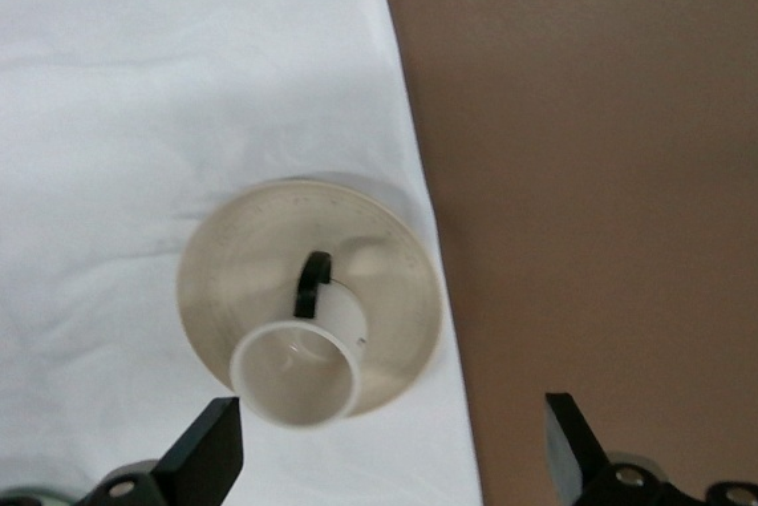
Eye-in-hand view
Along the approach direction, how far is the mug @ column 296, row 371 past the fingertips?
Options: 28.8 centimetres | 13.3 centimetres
28.8 centimetres

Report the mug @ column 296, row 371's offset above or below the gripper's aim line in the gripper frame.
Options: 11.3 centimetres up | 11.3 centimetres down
11.3 centimetres down

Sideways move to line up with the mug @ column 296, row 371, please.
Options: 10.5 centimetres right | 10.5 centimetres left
10.5 centimetres left

